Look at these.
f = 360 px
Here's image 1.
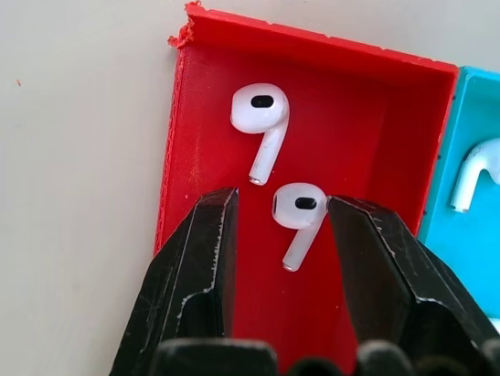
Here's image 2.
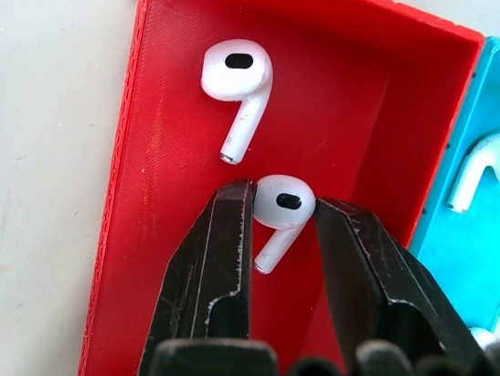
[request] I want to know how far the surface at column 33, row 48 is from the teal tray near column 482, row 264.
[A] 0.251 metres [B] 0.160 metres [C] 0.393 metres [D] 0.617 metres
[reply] [B] 0.160 metres
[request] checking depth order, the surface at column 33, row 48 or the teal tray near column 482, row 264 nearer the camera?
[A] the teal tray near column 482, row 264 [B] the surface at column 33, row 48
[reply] [B] the surface at column 33, row 48
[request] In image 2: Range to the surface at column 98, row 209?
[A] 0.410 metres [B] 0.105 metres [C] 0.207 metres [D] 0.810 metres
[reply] [B] 0.105 metres
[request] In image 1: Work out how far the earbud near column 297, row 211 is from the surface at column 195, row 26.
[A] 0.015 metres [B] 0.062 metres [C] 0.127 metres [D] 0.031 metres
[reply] [B] 0.062 metres
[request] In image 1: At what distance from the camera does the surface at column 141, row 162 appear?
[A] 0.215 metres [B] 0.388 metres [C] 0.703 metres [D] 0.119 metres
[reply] [D] 0.119 metres
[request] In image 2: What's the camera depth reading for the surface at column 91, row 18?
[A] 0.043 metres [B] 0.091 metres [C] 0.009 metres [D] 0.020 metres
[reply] [B] 0.091 metres
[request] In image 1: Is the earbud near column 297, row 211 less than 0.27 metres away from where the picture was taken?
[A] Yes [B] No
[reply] [A] Yes
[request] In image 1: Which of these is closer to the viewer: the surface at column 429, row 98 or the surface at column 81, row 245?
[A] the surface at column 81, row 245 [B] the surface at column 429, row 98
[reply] [B] the surface at column 429, row 98
